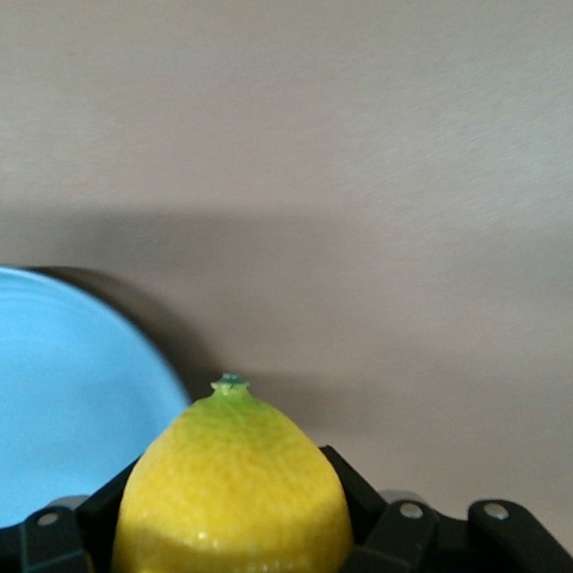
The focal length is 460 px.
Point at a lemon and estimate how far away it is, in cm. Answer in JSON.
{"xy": [230, 492], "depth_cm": 9.5}
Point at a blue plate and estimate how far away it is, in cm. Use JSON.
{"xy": [26, 390], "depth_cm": 23.4}
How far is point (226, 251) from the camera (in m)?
0.219
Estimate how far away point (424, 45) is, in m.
0.194
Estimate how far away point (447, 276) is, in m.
0.211
